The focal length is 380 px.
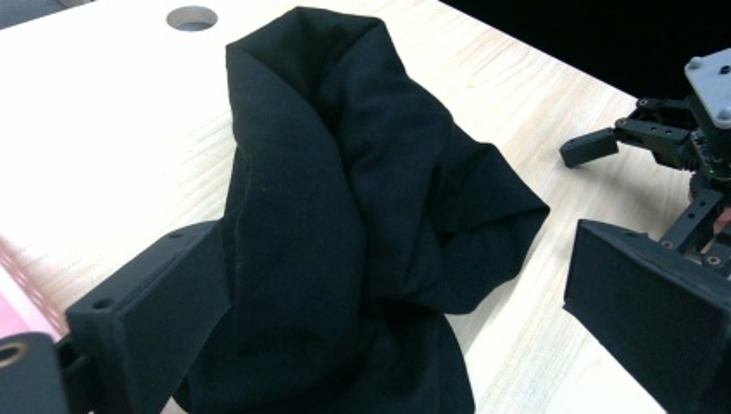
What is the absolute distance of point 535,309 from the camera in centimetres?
24.1

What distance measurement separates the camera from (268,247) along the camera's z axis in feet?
0.48

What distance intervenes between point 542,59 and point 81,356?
1.553ft

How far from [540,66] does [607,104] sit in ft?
0.26

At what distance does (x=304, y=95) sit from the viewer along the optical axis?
20.9cm

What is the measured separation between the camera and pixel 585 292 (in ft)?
0.29

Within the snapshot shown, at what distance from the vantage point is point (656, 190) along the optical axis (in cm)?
31.9

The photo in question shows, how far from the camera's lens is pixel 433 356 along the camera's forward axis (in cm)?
16.5

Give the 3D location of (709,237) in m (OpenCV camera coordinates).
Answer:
(0.210, 0.018, 0.227)

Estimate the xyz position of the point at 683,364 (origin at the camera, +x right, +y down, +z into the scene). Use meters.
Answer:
(0.055, 0.027, 0.064)

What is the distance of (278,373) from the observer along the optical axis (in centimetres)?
13.6

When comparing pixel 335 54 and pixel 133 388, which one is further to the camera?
pixel 335 54

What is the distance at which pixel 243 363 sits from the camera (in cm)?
14.2

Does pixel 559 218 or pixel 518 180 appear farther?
pixel 559 218

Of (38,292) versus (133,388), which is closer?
(133,388)

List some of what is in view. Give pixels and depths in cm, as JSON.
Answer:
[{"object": "cloth", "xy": [345, 214], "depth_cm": 15.5}]

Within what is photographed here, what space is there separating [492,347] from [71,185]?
0.29 m

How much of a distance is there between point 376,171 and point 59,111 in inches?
10.72
